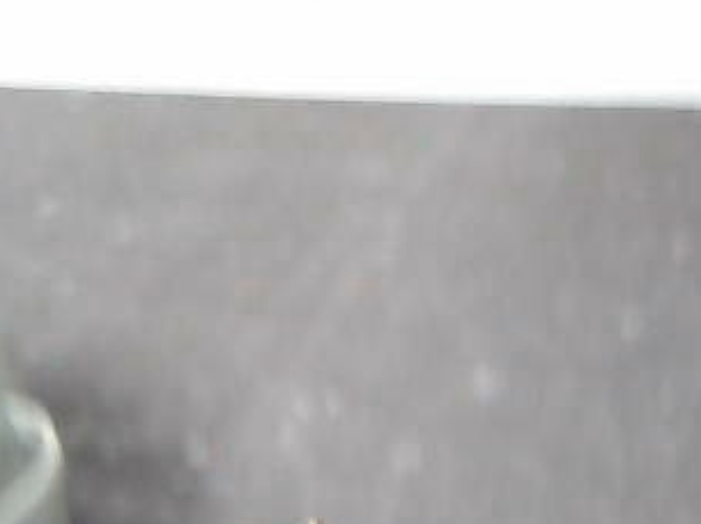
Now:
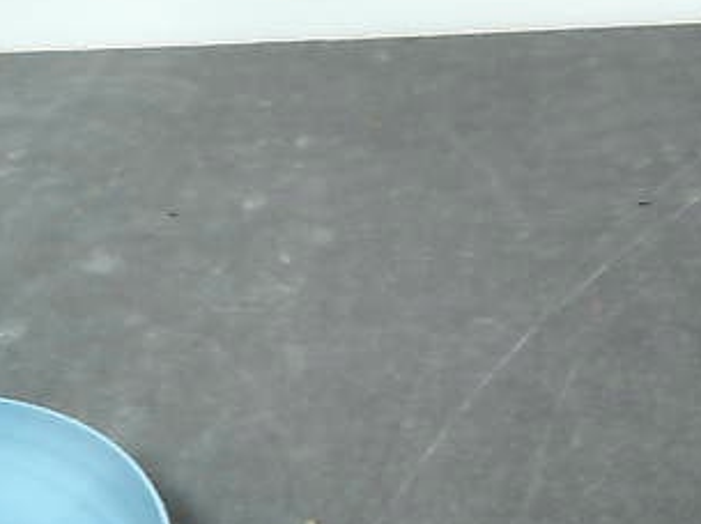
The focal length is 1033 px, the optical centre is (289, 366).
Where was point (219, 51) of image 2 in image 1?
[585, 112]
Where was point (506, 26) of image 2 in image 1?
out of view
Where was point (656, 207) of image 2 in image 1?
out of view
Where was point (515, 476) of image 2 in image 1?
out of view
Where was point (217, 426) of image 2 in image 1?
out of view
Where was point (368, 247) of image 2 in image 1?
out of view
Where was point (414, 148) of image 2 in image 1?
out of view
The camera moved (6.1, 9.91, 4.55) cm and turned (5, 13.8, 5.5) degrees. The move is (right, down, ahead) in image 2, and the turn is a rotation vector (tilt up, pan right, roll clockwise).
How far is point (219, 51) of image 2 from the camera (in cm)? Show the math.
Same point in image 1: (585, 112)
Lens distortion: small
With the camera's turn undone = (585, 112) rotated by (-5, -13.8, -5.5) degrees = (306, 199)
Disparity in y = 199 - 51 = 148 px
Pixels from centre = 199 - 366 = -167 px
Depth = (focal length × move down - pixels from centre × move ahead) / disparity = (1033 × 9.91 - (-167) × 4.55) / 148 = (10237.03 - (-759.85)) / 148 = 10996.88 / 148 = 74.3 cm
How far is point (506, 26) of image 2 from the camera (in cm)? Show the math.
Same point in image 1: out of view, so can't triangulate
Depth ≈ 72.5 cm
